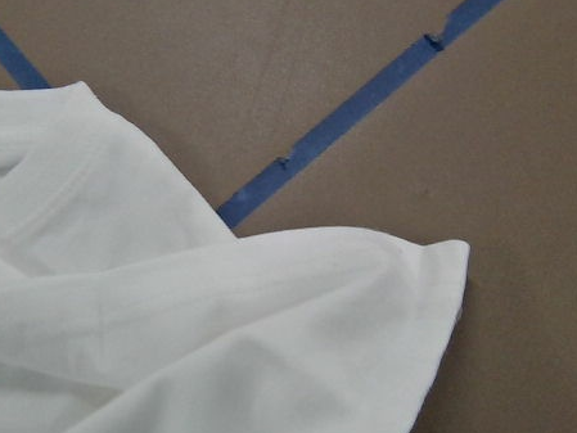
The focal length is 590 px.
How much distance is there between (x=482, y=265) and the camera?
199 millimetres

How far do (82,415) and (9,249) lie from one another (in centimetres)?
7.1

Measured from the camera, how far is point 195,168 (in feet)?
0.739

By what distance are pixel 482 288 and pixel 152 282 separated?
11.0 cm

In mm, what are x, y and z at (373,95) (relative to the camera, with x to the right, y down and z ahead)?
(32, -45, 226)

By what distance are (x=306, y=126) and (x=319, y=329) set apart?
83 mm

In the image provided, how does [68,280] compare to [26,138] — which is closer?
[68,280]

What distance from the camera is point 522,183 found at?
0.677 ft

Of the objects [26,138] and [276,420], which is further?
[26,138]

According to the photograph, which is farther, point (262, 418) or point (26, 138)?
point (26, 138)

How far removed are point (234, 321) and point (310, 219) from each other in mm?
48

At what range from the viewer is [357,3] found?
241 mm

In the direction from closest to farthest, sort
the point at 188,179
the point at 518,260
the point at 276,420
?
the point at 276,420, the point at 518,260, the point at 188,179

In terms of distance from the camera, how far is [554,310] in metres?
0.191

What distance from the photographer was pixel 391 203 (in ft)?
0.691

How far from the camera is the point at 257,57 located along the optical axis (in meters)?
0.238

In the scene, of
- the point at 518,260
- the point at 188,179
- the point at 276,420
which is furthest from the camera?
the point at 188,179

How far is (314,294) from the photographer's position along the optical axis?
18.5 cm

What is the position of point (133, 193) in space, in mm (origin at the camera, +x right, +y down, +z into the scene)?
(-57, -9, 219)

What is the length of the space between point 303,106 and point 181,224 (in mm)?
65

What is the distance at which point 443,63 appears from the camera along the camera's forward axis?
22.6cm

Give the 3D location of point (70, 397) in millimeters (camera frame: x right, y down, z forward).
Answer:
(-73, 61, 196)

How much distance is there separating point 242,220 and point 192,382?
64 mm
